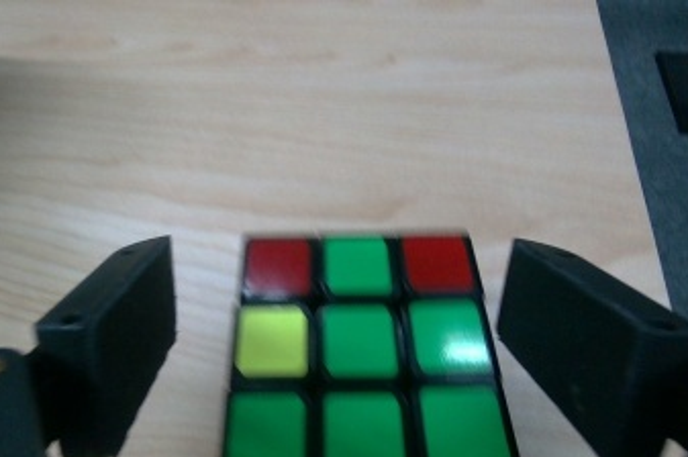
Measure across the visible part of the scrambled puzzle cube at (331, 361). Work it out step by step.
True size: about 5.2 cm
Endpoints: (231, 363), (494, 358)
Size in pixels = sqrt((494 - 231)^2 + (363 - 358)^2) = 263 px
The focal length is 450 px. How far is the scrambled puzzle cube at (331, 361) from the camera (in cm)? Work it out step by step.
Depth = focal length * true size / size in pixels = 450 * 5.2 / 263 = 8.9 cm
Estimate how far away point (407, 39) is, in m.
0.24
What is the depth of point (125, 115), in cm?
23.0
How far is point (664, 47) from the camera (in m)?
1.21
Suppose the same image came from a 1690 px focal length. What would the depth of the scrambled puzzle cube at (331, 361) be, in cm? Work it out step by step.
Depth = focal length * true size / size in pixels = 1690 * 5.2 / 263 = 33.4 cm
